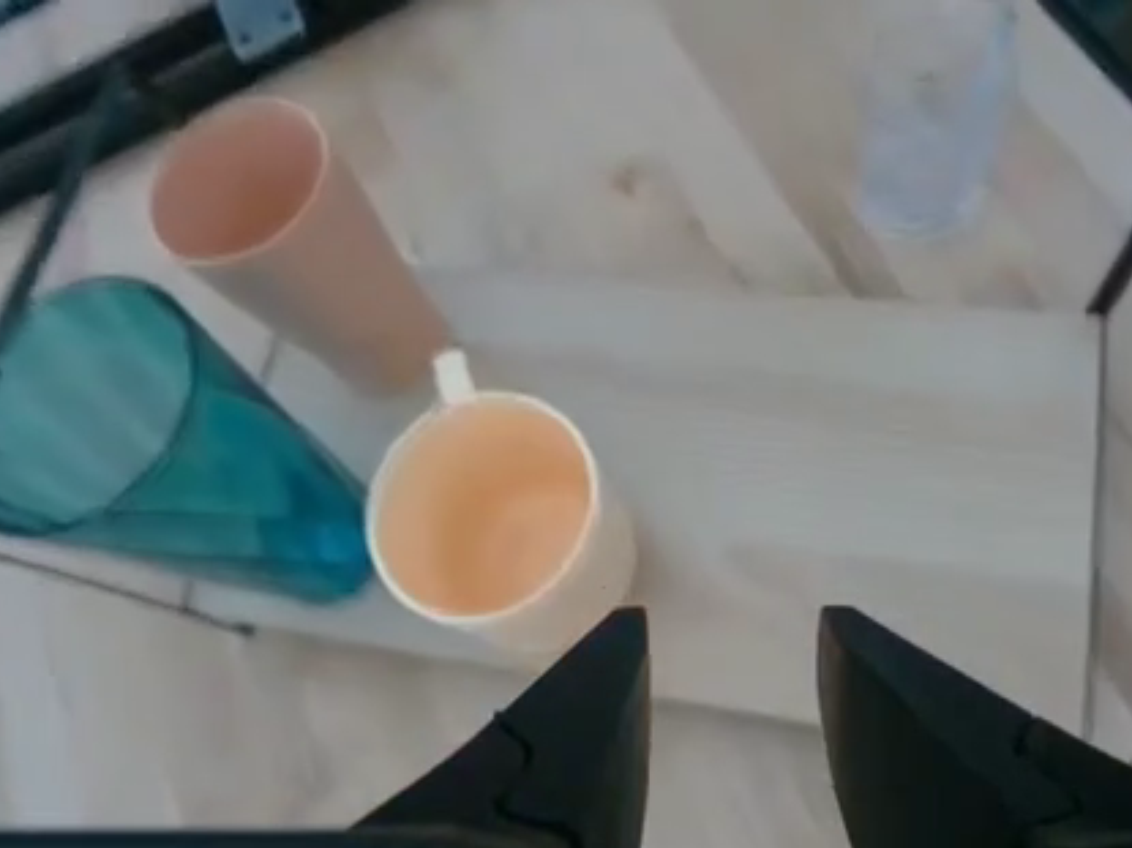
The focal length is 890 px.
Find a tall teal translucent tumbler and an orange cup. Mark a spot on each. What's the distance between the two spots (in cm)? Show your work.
Tall teal translucent tumbler: at (124, 451), depth ~ 30.0 cm
Orange cup: at (271, 268), depth ~ 32.7 cm
Difference across the image ~ 8.0 cm
Depth difference = 32.7 - 30.0 = 2.7 cm
Distance = sqrt(difference across the image**2 + depth difference**2) = sqrt(8.0**2 + 2.7**2) = 8.4 cm
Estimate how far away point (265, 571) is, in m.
0.345
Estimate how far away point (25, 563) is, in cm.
49.6
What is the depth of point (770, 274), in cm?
47.4
